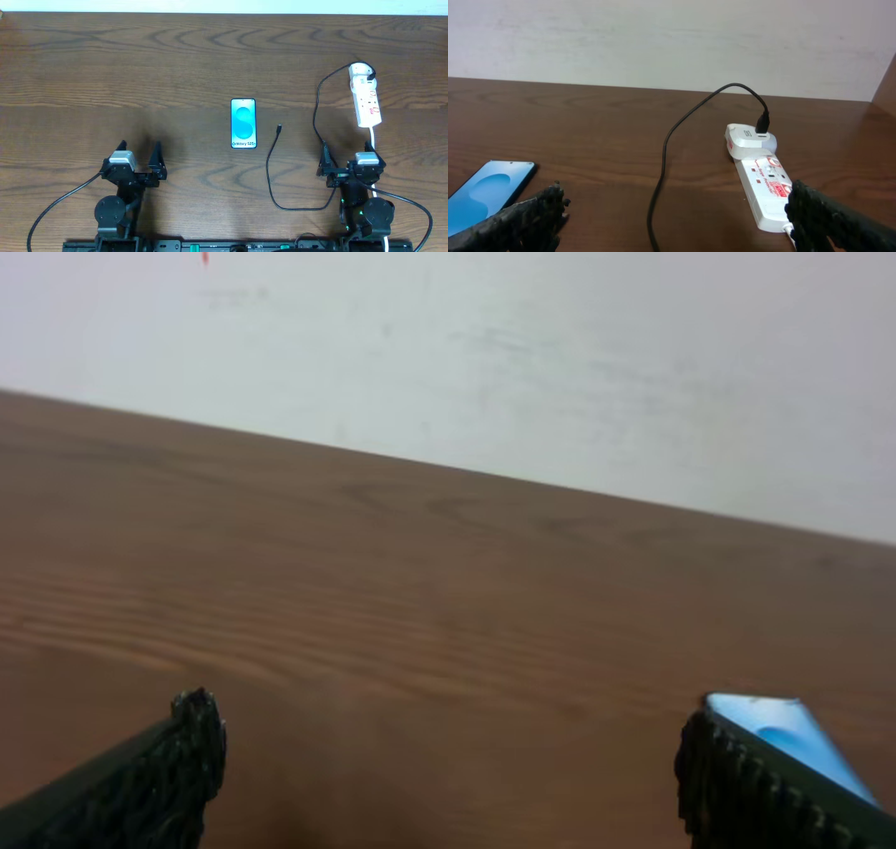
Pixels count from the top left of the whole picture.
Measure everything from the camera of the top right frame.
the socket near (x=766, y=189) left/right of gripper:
right
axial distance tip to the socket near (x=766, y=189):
16.0 centimetres
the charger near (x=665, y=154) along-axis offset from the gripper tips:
25.7 centimetres
